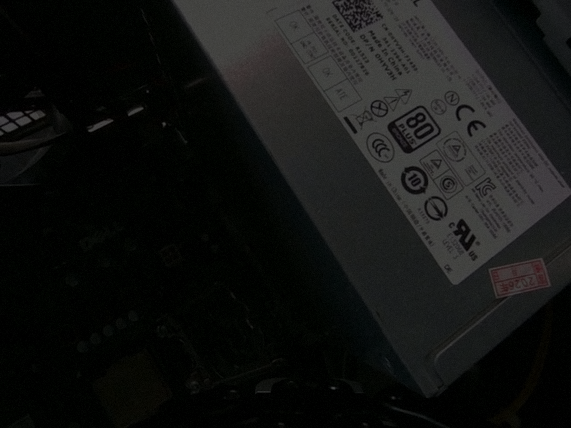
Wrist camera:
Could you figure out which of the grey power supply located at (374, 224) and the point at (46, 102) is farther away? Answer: That's the point at (46, 102).
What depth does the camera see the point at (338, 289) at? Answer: Roughly 0.091 m.
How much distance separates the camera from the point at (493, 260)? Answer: Approximately 0.082 m.
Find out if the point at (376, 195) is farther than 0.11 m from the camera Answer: No
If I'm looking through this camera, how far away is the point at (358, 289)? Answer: That's 0.077 m.
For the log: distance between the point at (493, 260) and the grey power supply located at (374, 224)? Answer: Straight line: 0.030 m.
